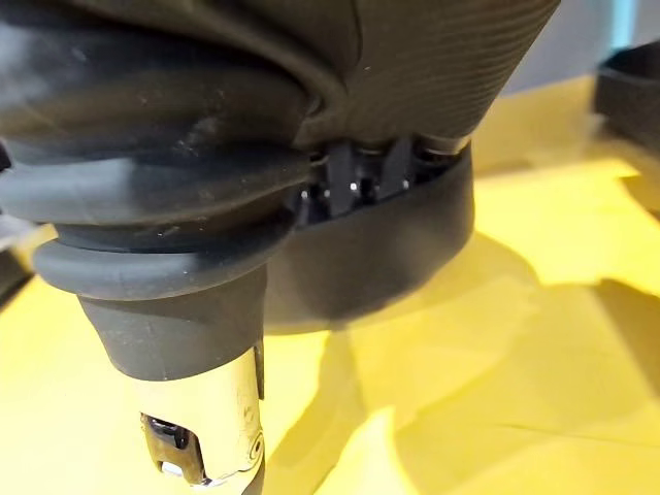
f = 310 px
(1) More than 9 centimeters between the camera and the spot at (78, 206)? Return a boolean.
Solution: False
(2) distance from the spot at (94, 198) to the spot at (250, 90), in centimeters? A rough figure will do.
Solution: 3 centimeters.
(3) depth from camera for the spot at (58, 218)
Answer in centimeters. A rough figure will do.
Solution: 5 centimeters.
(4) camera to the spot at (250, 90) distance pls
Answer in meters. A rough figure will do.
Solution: 0.05 meters.
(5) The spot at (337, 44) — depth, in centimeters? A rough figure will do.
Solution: 5 centimeters.
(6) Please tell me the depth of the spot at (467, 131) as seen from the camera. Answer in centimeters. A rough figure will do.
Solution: 9 centimeters.
